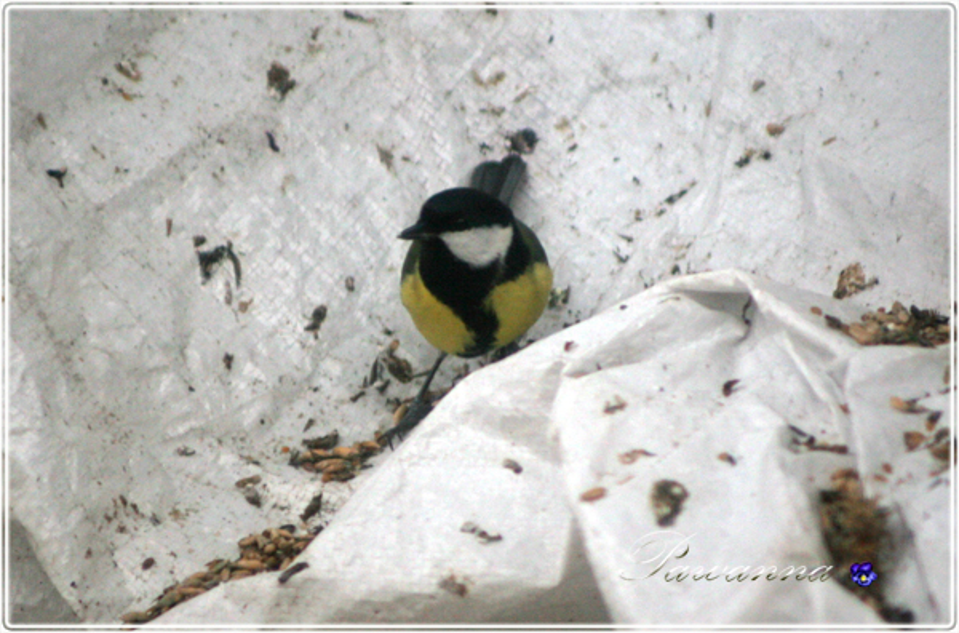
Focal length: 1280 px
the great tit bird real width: 6.1 centimetres
